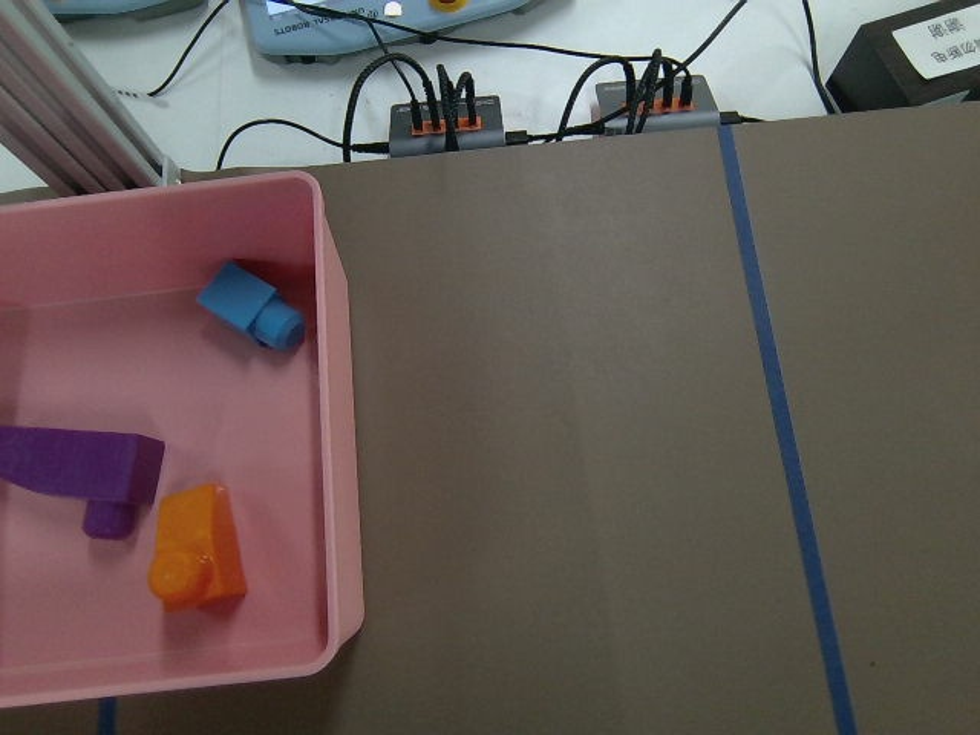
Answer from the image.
If you pull the small blue block @ x=236, y=297 toward the centre of the photo, on which side of it are you, right or left?
right
If the robot kept only the right half of the image, would the small blue block @ x=236, y=297 still be visible?
no
Suppose the purple sloped block @ x=103, y=467 gets nudged to the left in the picture; would it end up more centred?
no
Would a small pan to the left move the purple sloped block @ x=103, y=467 closer to the edge of the picture?
no
